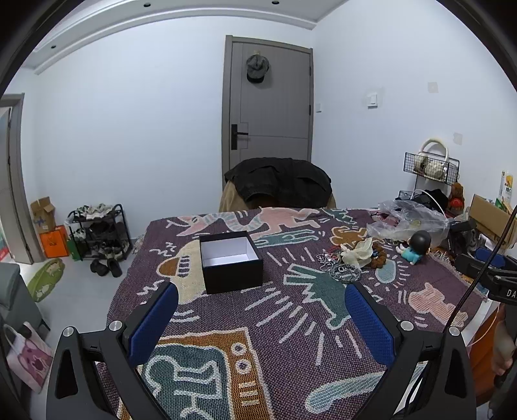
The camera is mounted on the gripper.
camera range to the dark jacket: 863 millimetres.
the cartoon figurine at [419, 242] compared to the patterned purple blanket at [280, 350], nearer: The patterned purple blanket.
length estimate for the dark jacket: 489 millimetres.
